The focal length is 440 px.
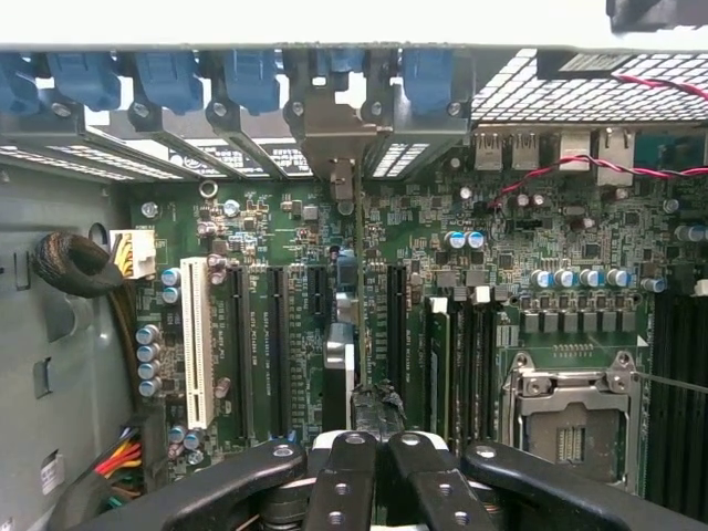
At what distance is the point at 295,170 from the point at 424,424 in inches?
5.81

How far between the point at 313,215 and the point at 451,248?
0.073 m

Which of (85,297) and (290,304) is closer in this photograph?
(85,297)

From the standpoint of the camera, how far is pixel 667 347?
9.13 inches

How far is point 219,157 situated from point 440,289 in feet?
0.411

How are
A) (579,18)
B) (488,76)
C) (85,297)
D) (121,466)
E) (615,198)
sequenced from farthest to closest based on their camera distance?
1. (615,198)
2. (121,466)
3. (85,297)
4. (488,76)
5. (579,18)

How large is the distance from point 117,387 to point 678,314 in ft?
0.967

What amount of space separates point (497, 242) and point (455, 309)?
0.138 feet

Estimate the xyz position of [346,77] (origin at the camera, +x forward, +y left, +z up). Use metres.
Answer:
(0.111, 0.002, 0.049)

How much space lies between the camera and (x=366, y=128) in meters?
0.114

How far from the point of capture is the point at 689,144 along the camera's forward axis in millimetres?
217

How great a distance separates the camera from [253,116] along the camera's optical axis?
0.113 m

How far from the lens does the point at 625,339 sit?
23.2 cm

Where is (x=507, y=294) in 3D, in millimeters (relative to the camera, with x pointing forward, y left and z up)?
(229, -81, -13)

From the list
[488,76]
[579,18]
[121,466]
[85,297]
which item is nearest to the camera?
[579,18]

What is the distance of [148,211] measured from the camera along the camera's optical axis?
220 millimetres

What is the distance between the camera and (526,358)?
0.232 metres

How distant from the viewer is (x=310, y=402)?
0.760ft

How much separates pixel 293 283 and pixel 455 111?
5.34 inches

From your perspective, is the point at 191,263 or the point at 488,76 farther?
the point at 191,263

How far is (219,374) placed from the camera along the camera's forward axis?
0.746 ft

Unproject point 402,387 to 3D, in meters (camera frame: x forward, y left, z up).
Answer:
(0.228, -0.026, -0.061)
